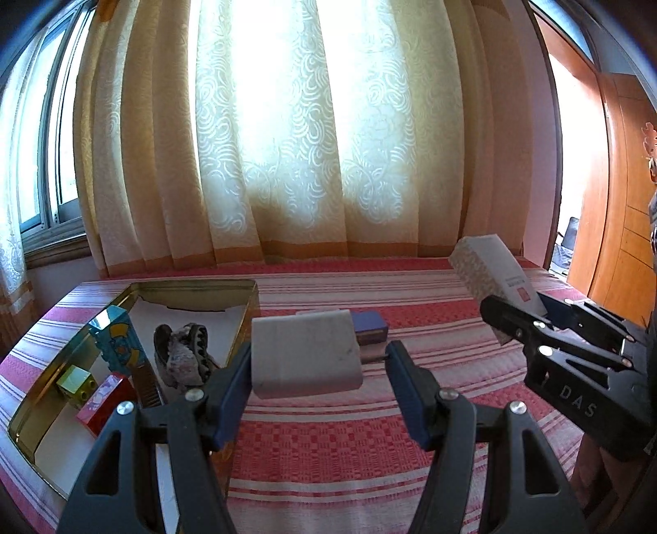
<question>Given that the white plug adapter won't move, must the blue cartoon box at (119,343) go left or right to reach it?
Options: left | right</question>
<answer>right</answer>
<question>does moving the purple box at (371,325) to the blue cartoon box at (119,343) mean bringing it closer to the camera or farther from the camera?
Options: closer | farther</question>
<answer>closer</answer>
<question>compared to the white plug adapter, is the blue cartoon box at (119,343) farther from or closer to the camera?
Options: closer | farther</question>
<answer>farther</answer>
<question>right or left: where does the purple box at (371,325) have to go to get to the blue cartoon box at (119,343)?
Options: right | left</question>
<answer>left</answer>
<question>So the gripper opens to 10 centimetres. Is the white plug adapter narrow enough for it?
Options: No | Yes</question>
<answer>Yes</answer>
